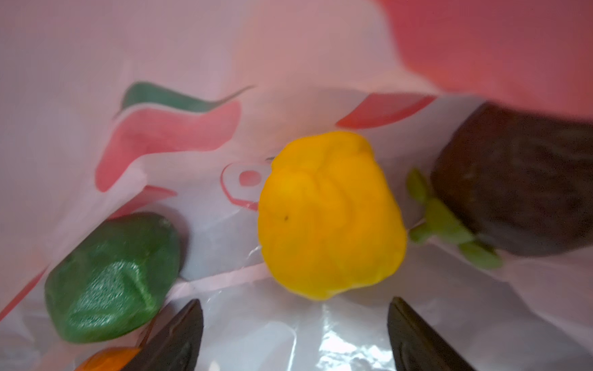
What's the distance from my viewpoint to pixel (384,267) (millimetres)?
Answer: 86
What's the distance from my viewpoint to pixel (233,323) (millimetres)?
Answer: 156
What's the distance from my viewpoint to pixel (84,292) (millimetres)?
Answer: 127
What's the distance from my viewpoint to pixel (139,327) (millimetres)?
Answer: 140
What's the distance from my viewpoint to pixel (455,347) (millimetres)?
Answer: 115
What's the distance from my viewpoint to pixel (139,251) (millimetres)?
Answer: 136
